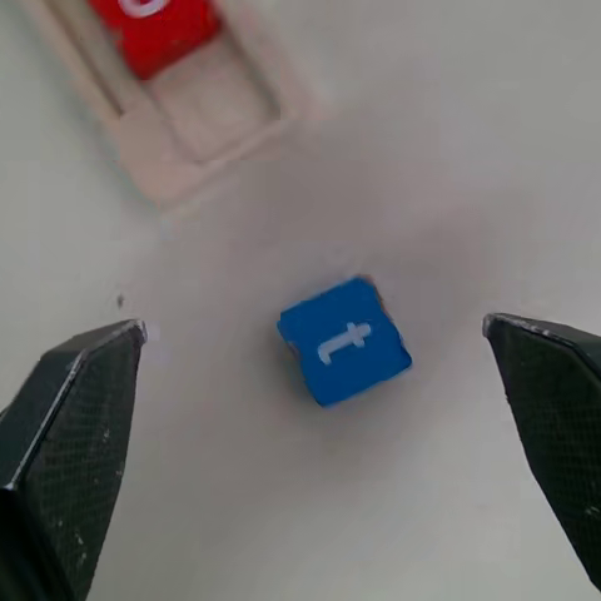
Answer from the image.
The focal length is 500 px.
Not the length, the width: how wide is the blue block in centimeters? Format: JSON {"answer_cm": 2.8}
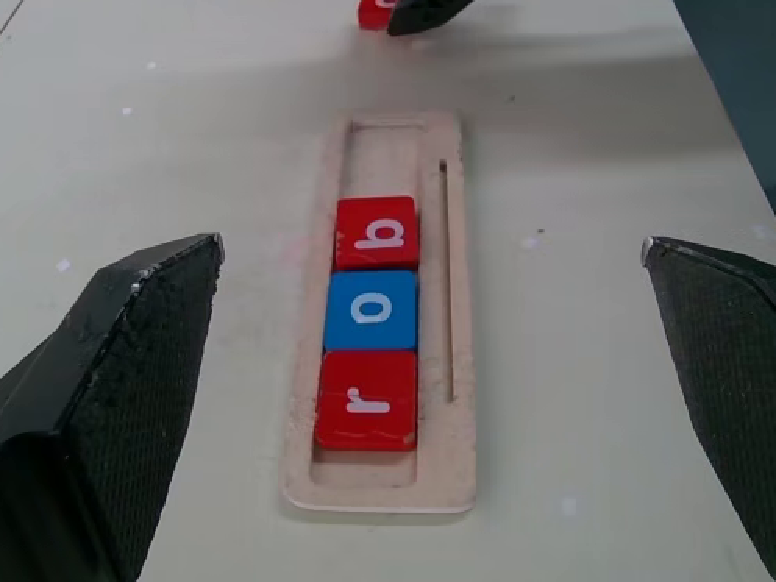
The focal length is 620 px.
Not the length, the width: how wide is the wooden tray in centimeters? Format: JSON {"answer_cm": 5.7}
